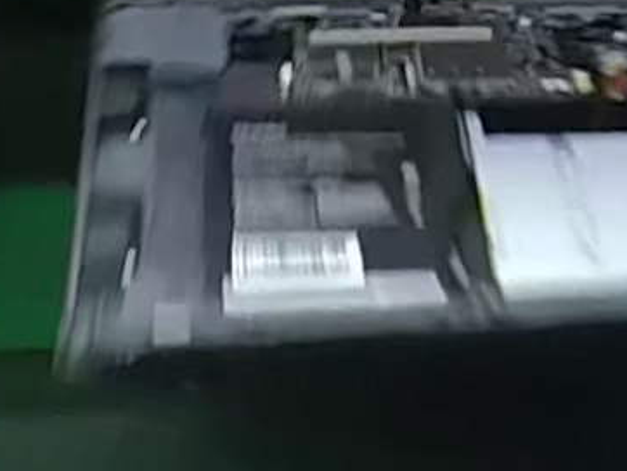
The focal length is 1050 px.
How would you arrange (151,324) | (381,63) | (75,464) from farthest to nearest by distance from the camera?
(75,464), (381,63), (151,324)

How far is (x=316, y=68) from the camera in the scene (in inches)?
16.42

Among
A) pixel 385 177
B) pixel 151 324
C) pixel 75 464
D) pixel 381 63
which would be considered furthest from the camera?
pixel 75 464

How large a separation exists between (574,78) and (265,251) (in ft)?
0.491

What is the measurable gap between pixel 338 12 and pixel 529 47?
81 mm

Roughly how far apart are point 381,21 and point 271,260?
134mm

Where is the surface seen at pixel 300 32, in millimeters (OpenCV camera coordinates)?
(-5, -83, 430)

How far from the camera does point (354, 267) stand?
0.355 metres

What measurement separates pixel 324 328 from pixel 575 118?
0.139 meters

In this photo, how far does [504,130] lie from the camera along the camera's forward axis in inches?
15.65

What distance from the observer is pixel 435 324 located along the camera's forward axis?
0.340 m

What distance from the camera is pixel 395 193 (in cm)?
37.7

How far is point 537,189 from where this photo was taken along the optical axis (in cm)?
37.8

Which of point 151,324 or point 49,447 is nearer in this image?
point 151,324

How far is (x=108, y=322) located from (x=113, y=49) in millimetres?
131

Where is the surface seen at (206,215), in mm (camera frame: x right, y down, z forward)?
(-37, -7, 373)

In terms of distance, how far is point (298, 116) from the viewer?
403 mm

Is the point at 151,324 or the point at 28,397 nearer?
the point at 151,324

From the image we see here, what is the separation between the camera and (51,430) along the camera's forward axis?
0.480 metres

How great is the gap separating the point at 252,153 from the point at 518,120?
103mm

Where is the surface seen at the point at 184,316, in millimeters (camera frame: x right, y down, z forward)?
(-41, 26, 344)

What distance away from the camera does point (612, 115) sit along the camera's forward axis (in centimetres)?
40.1
